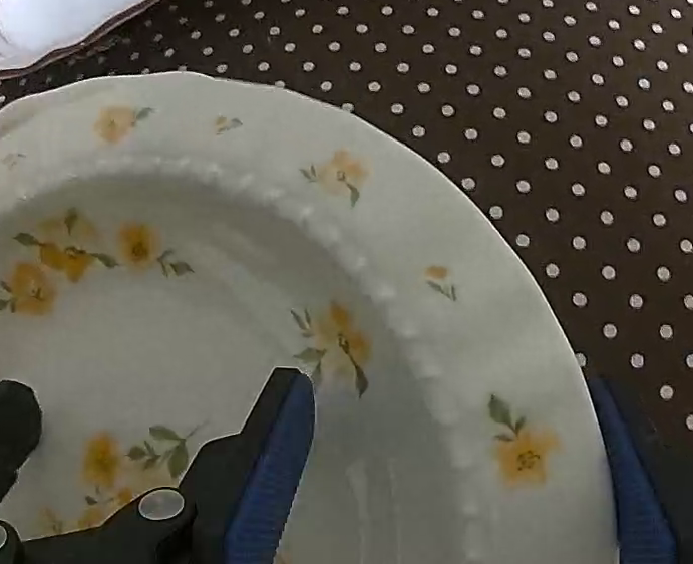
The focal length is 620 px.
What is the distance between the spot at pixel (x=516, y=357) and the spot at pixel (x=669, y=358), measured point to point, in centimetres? They're about 7.9 cm apart.
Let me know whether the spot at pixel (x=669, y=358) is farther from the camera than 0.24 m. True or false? False
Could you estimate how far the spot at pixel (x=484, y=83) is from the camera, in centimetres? Its depth is about 19.3 cm.
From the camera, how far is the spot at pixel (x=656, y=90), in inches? That's 7.2 in.
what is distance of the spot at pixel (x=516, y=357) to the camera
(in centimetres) I'd say 10.4 cm.
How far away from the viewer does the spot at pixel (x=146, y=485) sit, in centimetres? 14.0 cm, roughly.
